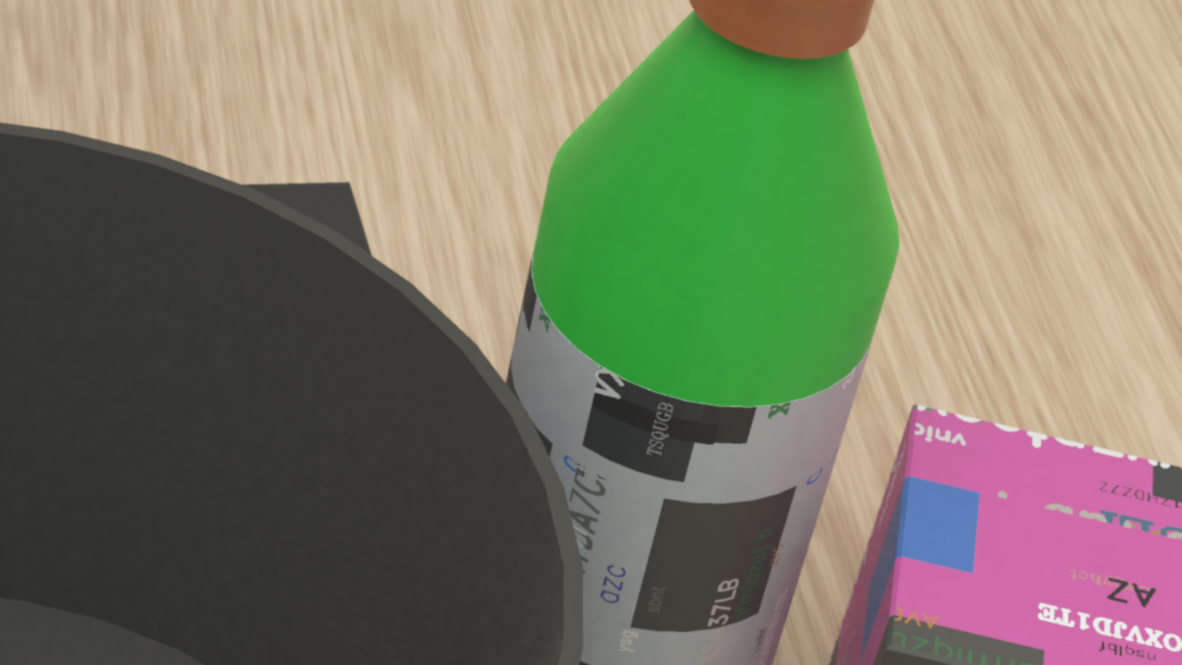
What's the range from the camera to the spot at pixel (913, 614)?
20.6 inches
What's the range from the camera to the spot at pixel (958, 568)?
21.0 inches
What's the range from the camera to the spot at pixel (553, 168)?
20.1 inches
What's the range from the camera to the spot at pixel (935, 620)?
20.5 inches
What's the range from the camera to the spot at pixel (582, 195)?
19.6 inches
